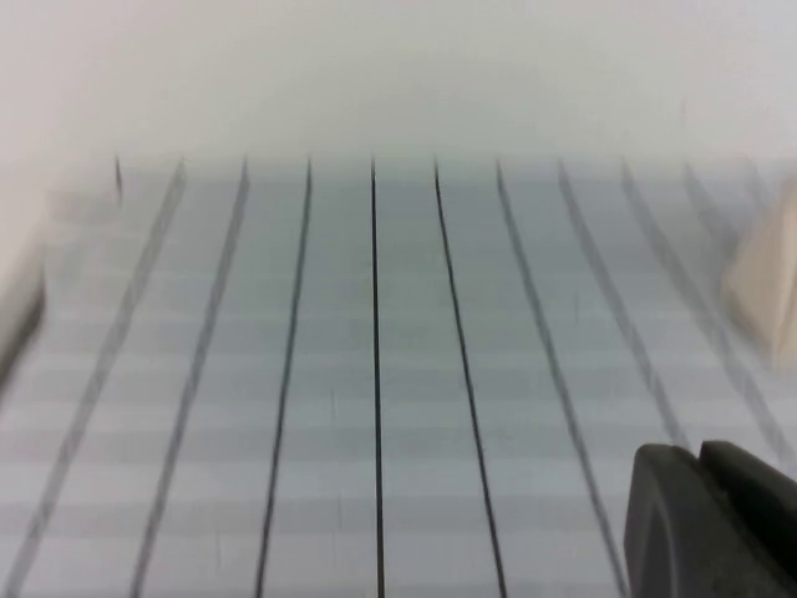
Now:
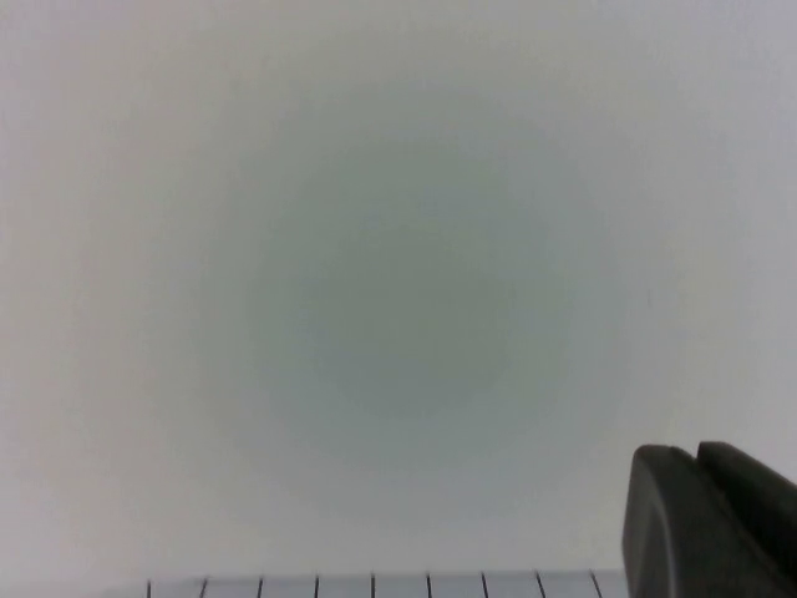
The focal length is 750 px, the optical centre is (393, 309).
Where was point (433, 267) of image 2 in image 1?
out of view
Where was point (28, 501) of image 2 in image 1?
out of view
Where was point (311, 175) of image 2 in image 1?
out of view
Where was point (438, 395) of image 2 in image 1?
out of view
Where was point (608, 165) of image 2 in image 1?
out of view
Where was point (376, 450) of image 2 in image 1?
out of view
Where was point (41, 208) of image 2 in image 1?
out of view
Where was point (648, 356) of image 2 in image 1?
out of view
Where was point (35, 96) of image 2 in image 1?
out of view
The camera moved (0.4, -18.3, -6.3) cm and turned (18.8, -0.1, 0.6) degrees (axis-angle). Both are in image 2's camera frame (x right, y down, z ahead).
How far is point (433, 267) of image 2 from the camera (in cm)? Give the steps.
In image 1: out of view, so can't triangulate
Estimated depth: about 57.9 cm
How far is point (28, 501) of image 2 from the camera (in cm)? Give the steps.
In image 1: out of view, so can't triangulate
Estimated depth: about 62.4 cm
